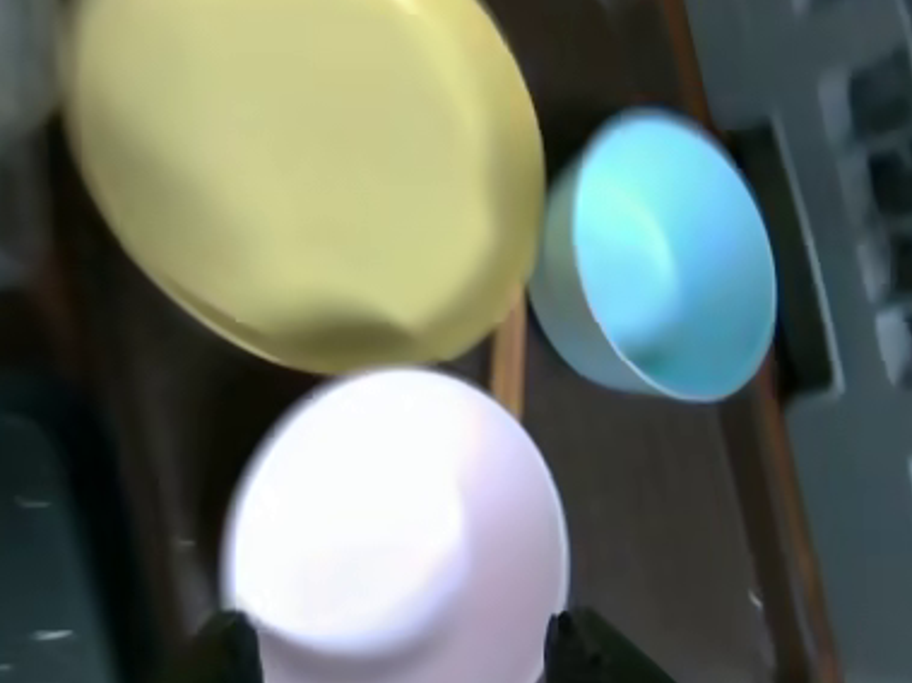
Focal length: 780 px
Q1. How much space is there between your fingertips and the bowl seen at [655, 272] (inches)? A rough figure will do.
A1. 12 inches

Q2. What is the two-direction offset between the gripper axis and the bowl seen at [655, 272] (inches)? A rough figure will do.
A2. right: 5 inches, down: 2 inches

